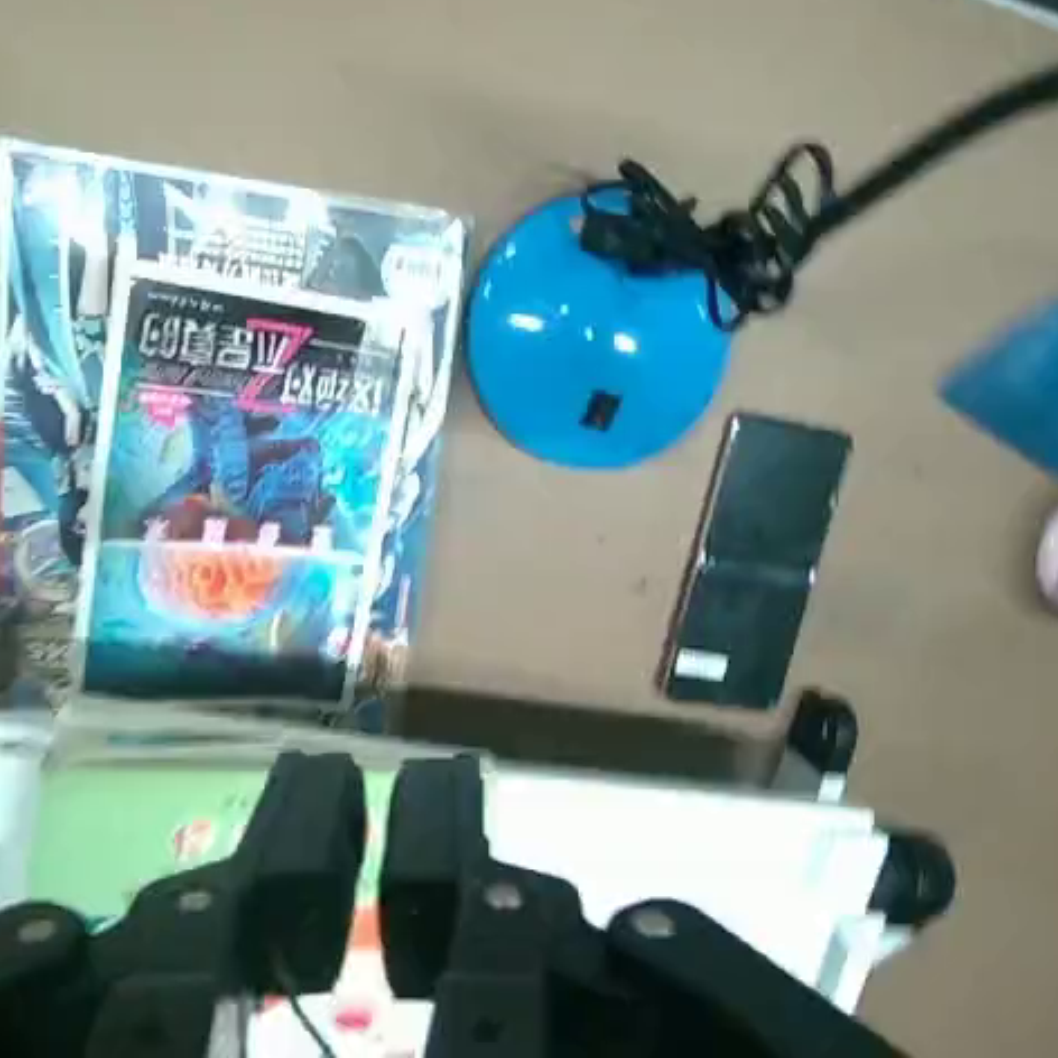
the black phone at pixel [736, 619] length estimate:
16.5 centimetres.
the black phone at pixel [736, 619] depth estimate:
49.1 centimetres.
